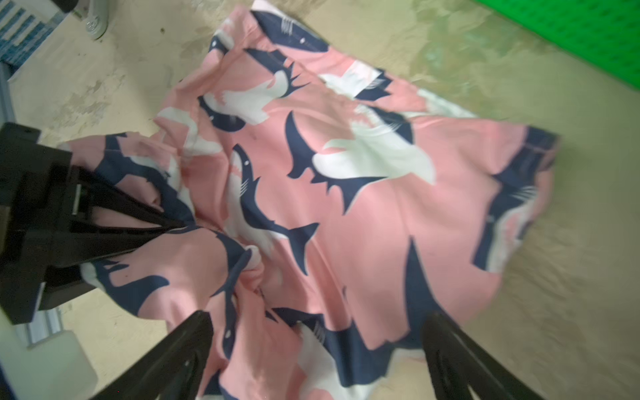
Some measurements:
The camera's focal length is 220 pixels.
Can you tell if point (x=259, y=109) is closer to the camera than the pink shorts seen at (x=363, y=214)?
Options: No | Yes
No
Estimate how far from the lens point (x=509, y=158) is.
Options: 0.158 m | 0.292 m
0.158 m
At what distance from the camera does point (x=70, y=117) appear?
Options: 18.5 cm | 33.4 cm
33.4 cm
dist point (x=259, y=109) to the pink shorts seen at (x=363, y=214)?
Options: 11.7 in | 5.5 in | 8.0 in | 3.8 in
5.5 in
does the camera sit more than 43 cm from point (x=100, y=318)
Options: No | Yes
No
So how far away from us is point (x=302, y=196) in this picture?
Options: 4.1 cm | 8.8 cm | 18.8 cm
18.8 cm
